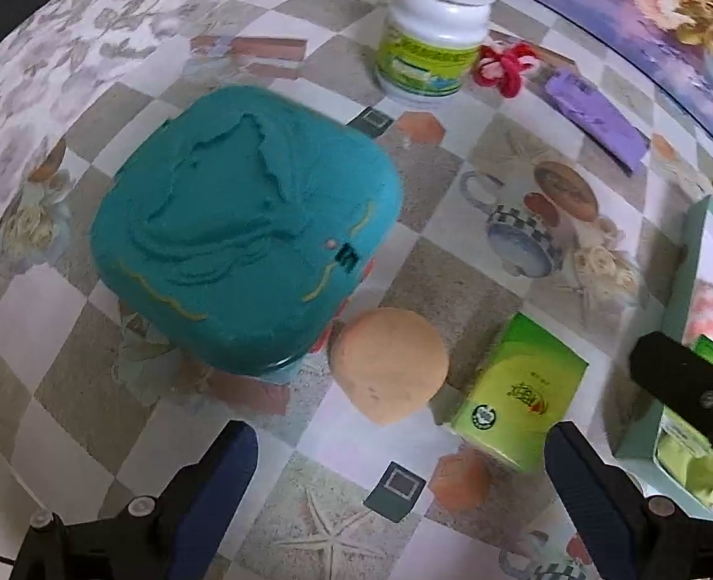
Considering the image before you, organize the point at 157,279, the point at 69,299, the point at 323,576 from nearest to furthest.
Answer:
1. the point at 157,279
2. the point at 323,576
3. the point at 69,299

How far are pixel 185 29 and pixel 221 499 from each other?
1.077 feet

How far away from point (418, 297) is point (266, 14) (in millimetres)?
261

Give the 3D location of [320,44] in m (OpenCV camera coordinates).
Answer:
(-0.031, -0.181, 0.247)

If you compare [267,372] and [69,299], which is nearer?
[267,372]

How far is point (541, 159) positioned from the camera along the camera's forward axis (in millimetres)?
233

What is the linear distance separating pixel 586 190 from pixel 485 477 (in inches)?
7.83

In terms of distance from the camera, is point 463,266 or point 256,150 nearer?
point 256,150

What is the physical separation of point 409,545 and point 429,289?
0.126 meters

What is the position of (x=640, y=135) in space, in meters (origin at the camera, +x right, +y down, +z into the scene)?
(0.237, -0.140, 0.252)

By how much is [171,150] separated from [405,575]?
0.195 m

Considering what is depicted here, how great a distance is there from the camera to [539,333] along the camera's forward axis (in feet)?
0.548

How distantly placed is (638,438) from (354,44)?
319 mm

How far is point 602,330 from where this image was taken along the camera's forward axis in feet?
0.647

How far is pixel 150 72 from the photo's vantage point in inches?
8.93

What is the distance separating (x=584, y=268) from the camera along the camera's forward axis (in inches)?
8.20

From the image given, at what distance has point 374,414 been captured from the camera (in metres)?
0.165

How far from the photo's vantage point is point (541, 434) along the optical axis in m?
0.151

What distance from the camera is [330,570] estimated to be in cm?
14.4

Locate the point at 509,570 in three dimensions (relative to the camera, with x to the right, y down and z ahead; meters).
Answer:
(0.074, 0.141, 0.149)

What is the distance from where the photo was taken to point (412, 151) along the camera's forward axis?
0.723 ft

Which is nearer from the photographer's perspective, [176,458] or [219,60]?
[176,458]

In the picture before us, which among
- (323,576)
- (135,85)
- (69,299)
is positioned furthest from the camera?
(135,85)
